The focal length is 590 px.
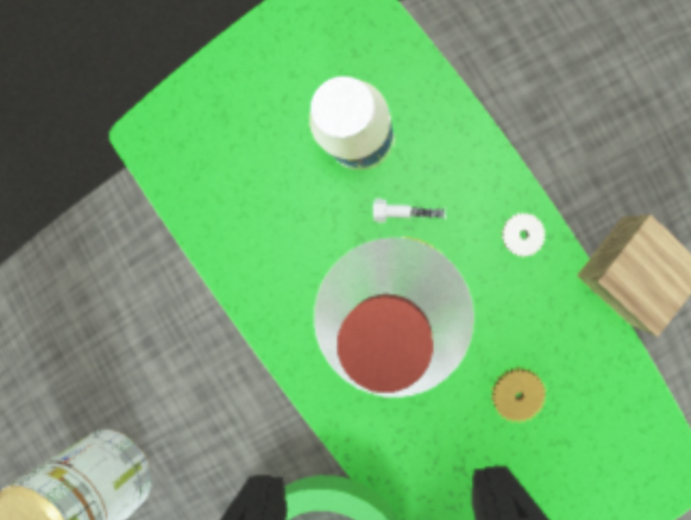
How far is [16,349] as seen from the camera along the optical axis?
418mm

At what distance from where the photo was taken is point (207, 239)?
0.391 m

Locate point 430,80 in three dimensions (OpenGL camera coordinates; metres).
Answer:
(0.054, 0.117, -0.368)

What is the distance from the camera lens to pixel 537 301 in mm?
365

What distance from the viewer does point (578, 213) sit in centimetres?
36.1

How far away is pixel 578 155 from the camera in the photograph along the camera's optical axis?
0.359 metres

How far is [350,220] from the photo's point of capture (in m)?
0.378

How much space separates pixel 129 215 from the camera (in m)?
0.400

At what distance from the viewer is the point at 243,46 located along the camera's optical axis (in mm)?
383

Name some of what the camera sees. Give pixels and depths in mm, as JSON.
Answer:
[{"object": "bolt", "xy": [404, 211], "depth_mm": 364}, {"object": "bottle", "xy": [391, 325], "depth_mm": 177}, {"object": "gear", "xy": [531, 235], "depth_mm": 352}, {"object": "can", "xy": [69, 503], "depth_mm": 303}, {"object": "block", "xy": [642, 273], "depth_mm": 307}]
